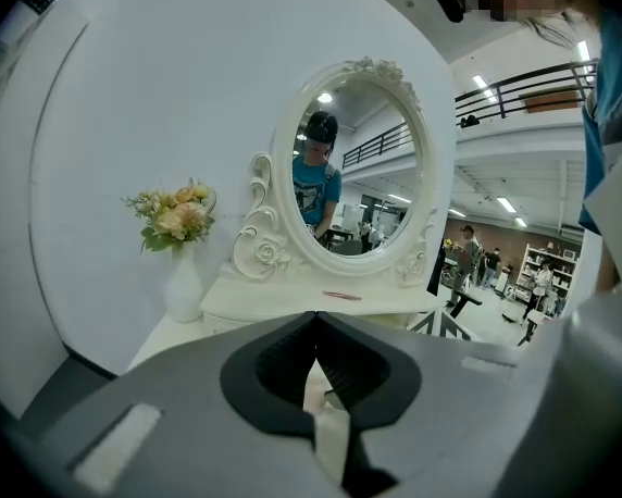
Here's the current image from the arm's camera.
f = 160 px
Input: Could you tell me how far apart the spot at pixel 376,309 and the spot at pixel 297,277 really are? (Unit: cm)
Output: They're about 23.0 cm apart.
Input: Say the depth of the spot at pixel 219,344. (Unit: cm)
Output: 6.6 cm or so.
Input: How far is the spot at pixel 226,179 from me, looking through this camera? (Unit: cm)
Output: About 36.5 cm from the camera.
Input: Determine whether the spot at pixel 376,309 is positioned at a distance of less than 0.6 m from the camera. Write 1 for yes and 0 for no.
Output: 1
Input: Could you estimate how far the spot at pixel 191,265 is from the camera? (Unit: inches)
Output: Maybe 12.8 in.
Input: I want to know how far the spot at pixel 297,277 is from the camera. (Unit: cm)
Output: The spot at pixel 297,277 sits about 44.9 cm away.
